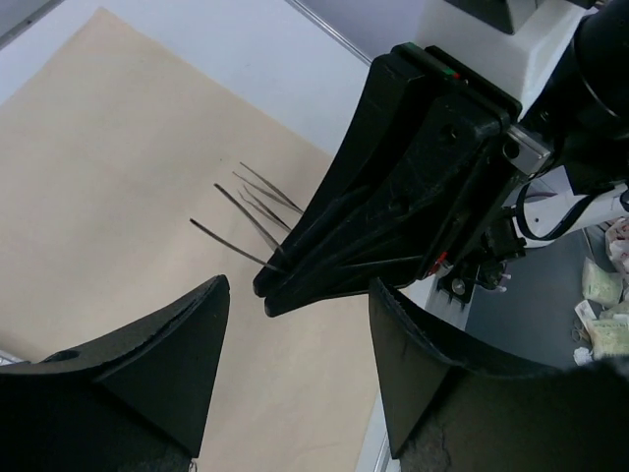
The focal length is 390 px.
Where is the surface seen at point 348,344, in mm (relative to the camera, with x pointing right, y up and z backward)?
(53, -153, -567)

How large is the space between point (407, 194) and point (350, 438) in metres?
0.475

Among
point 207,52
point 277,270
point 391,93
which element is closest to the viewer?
point 391,93

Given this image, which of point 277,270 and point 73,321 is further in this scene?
point 73,321

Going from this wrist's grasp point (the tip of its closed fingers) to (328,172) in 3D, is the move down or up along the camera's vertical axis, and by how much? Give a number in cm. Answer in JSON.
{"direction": "up", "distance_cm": 4.8}

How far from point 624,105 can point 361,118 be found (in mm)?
115

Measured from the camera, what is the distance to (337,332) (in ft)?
1.854

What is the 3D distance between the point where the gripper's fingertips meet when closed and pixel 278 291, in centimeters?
3.2

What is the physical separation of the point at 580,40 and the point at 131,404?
0.214 meters

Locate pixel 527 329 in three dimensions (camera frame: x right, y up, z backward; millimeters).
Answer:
(410, -171, -731)

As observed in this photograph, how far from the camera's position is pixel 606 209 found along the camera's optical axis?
462mm

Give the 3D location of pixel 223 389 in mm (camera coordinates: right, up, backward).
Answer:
(-110, -185, -476)

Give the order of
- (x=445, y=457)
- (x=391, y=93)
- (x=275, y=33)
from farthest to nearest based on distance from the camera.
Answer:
(x=275, y=33) → (x=391, y=93) → (x=445, y=457)

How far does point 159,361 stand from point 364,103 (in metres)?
0.130

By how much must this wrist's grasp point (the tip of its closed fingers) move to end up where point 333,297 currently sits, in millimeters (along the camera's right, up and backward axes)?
(16, -11, -43)

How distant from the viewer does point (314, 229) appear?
6.96 inches

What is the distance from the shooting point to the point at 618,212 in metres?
0.461

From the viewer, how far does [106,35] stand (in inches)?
21.36

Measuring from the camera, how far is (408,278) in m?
0.201

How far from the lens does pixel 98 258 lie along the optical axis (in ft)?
1.511

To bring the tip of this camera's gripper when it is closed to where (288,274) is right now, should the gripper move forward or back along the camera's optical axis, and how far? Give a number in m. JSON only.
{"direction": "forward", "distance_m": 0.028}

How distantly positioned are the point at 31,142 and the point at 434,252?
19.82 inches

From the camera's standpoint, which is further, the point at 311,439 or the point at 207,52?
the point at 207,52

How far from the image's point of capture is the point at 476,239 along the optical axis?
0.628 ft

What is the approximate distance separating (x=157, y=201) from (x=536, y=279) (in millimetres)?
726

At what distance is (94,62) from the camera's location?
0.525 m

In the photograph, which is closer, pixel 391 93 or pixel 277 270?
pixel 391 93
